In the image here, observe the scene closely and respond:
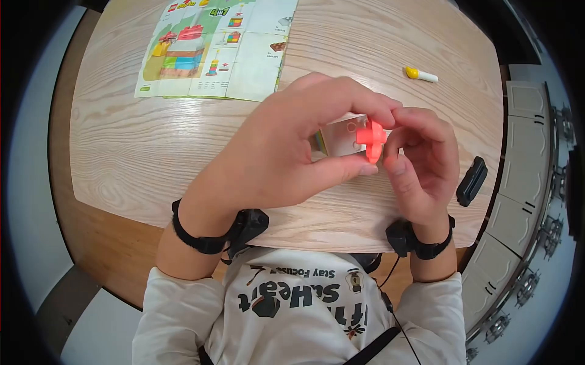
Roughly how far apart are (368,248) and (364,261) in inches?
6.28

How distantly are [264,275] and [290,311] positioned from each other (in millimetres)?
68

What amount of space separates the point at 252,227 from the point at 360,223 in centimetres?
16.3

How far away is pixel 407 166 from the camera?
0.12 metres

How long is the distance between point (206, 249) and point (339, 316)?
0.647ft

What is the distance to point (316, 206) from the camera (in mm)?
260

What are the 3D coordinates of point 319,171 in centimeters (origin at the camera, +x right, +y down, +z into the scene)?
(1.6, -1.5, 12.6)

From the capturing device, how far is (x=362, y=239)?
0.28 metres

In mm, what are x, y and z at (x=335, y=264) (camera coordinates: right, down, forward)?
(71, 126, 307)

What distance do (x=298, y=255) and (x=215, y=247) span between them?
16.8cm

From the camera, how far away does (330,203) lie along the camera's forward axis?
26.0 centimetres

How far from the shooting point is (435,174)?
5.15 inches

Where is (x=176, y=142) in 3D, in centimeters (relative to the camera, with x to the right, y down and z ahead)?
(-16.9, -7.2, 22.0)

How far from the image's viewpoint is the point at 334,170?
0.422 ft

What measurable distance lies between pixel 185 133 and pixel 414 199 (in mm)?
278

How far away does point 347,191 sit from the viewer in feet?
0.83

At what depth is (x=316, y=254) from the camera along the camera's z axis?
319mm

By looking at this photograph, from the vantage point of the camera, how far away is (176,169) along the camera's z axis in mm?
229
